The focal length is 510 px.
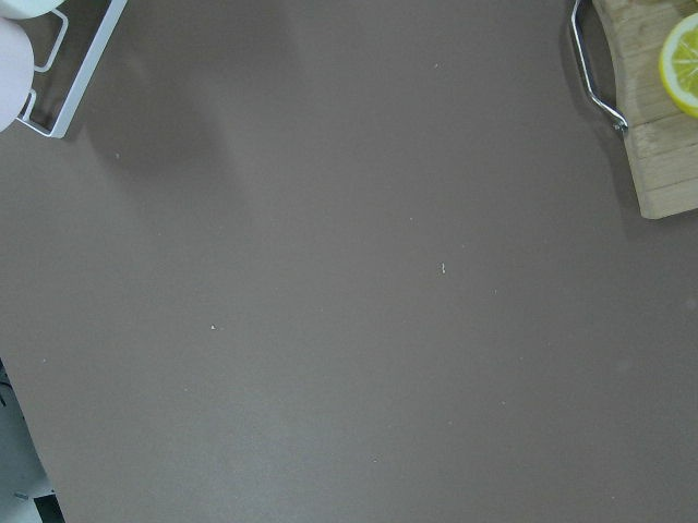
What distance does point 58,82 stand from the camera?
0.38m

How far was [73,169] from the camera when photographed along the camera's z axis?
395 millimetres

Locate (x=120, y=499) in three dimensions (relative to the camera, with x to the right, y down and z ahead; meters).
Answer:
(-0.195, 0.200, 0.430)

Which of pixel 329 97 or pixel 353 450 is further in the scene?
pixel 353 450

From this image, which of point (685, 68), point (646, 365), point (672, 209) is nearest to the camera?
point (685, 68)

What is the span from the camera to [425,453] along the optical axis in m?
0.39

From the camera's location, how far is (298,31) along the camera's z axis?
0.36 metres

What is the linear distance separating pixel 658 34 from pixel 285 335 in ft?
1.08

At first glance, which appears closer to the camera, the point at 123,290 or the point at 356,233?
the point at 356,233

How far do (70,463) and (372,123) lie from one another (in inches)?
14.88

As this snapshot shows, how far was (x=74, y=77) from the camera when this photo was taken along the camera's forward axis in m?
0.38

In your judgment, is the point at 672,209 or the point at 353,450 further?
the point at 353,450

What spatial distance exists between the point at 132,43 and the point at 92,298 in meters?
0.20

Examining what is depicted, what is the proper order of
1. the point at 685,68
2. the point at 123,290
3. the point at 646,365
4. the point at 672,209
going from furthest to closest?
the point at 123,290
the point at 646,365
the point at 672,209
the point at 685,68

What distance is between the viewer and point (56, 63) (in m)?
0.38

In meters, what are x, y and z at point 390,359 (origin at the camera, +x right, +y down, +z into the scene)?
(0.031, 0.072, 0.386)

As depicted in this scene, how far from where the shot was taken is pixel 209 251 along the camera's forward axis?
39.1cm

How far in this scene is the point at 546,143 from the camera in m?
0.35

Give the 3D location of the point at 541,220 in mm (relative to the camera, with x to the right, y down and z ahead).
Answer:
(136, -31, 361)

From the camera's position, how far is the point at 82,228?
1.313ft

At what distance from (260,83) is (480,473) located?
33.8 centimetres

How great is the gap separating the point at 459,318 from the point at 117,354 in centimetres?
27.4

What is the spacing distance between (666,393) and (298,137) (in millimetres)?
326
